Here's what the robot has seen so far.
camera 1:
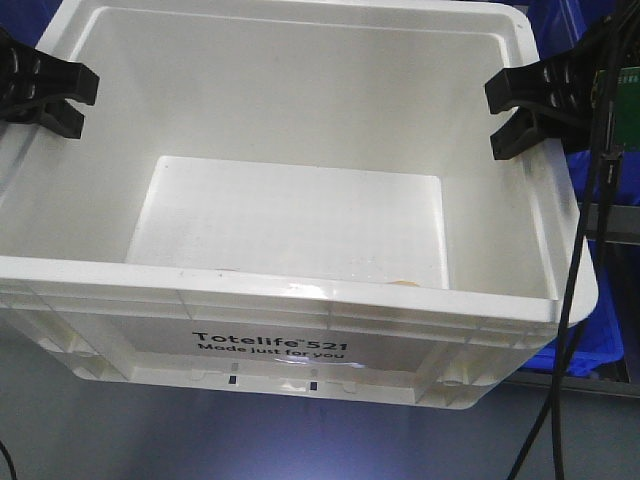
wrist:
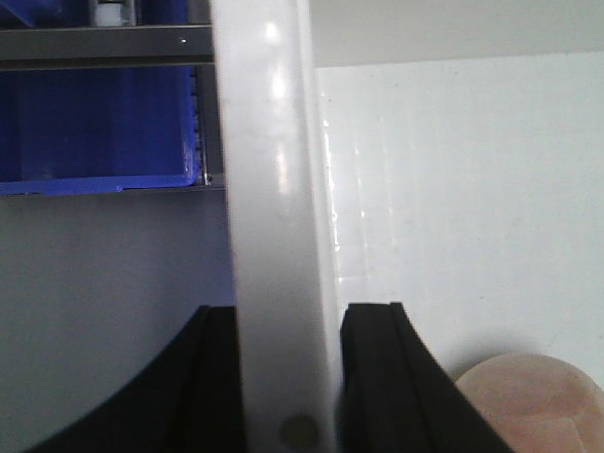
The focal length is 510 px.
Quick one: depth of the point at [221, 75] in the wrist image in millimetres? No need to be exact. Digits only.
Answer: 76
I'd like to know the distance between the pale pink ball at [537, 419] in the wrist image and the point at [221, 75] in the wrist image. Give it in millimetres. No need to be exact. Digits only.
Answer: 222
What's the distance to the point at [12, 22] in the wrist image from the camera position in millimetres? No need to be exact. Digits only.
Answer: 424
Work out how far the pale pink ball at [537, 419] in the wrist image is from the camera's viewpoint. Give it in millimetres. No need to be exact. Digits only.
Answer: 228
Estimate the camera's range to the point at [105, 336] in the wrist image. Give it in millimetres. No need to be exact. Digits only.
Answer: 1006
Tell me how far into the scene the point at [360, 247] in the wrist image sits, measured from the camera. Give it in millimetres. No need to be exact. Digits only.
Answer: 299
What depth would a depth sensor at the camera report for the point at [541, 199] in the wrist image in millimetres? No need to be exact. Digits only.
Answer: 315
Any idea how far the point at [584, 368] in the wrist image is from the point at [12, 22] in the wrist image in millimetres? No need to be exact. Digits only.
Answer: 508
